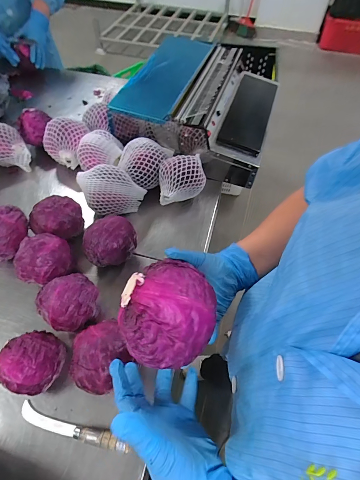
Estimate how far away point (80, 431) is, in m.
0.458
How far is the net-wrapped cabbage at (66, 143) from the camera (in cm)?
80.4
